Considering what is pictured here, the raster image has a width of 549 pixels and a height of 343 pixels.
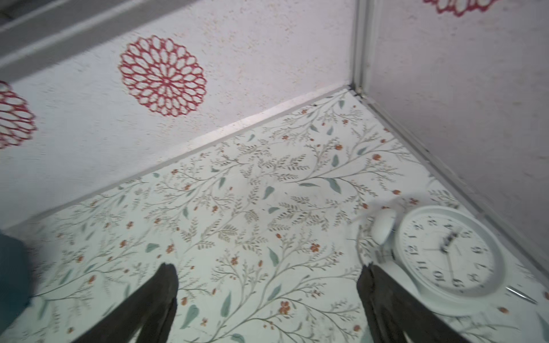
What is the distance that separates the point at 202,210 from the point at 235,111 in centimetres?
26.5

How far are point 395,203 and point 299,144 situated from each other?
0.701ft

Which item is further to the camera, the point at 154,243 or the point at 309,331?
the point at 154,243

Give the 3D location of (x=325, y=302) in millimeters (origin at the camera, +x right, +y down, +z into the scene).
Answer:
(72, 174, 263)

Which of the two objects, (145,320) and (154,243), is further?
(154,243)

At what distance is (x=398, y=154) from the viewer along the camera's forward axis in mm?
360

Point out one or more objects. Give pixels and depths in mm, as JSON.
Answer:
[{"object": "white clock", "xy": [448, 252], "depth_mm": 222}]

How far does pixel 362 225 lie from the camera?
30.7 centimetres

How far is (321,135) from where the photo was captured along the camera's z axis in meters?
0.437

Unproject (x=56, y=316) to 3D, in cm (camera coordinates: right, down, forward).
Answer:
(-39.9, 25.8, 35.3)

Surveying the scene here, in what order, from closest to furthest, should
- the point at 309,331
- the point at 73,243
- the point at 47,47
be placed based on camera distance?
the point at 309,331 → the point at 47,47 → the point at 73,243

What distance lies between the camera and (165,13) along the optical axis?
357 millimetres

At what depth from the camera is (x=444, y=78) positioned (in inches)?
12.69

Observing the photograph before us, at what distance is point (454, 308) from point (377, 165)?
0.209 m

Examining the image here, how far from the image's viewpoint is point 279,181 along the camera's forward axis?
396 mm

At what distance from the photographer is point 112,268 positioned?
1.247 feet

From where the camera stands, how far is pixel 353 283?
267 mm

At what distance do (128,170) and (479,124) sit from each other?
0.780 metres
